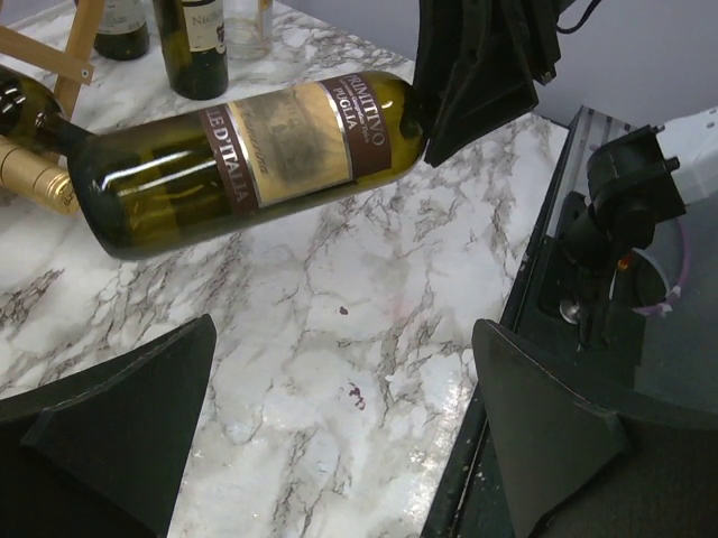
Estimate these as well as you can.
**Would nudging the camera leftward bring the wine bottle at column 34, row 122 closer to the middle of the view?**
Yes.

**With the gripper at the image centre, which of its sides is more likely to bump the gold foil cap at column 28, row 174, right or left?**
Left.

